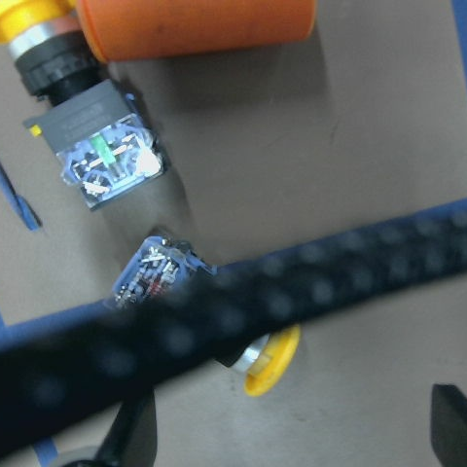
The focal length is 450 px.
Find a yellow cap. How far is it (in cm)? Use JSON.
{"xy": [269, 367], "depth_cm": 18.4}
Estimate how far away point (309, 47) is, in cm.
19.5
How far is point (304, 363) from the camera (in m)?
0.221
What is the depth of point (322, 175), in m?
0.205
